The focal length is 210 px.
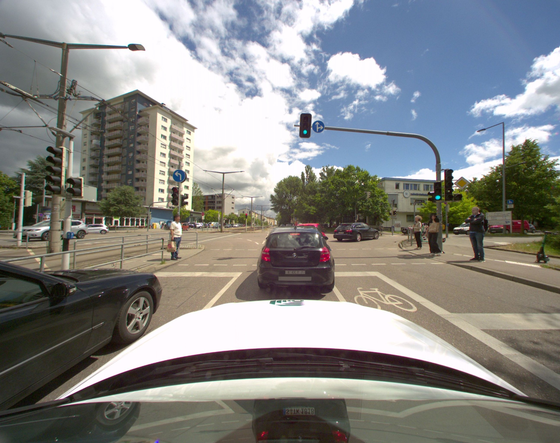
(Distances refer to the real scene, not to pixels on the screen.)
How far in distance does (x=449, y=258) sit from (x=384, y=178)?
3811cm

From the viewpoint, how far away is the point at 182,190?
2791 inches

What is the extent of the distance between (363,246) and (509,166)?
17.7m

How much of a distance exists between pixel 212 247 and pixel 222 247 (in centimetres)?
61

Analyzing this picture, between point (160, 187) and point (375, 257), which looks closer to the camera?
point (375, 257)

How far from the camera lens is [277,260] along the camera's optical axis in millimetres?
4258

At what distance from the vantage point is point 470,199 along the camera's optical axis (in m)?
36.8

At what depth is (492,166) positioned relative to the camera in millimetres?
20439

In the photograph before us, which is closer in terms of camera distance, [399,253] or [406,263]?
[406,263]

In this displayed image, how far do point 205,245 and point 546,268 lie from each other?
14982 mm

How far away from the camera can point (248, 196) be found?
6356 centimetres

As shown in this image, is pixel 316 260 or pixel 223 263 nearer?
pixel 316 260

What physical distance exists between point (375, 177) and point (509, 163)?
19.1 m

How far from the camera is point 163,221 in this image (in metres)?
54.8

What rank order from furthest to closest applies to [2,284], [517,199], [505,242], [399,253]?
1. [517,199]
2. [505,242]
3. [399,253]
4. [2,284]

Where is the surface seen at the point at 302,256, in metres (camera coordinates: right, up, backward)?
(0.38, -0.72, -4.25)

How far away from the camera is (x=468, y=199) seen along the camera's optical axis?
3648cm

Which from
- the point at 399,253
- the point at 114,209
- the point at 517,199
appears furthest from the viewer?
the point at 114,209

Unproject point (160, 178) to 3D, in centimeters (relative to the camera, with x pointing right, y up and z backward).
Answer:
(-3754, 1245, -6355)

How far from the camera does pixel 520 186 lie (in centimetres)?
1925

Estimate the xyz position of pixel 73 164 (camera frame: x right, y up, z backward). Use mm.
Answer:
(-6351, 1665, -6334)

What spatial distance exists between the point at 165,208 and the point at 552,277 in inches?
2689

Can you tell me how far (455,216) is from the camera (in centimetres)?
4052
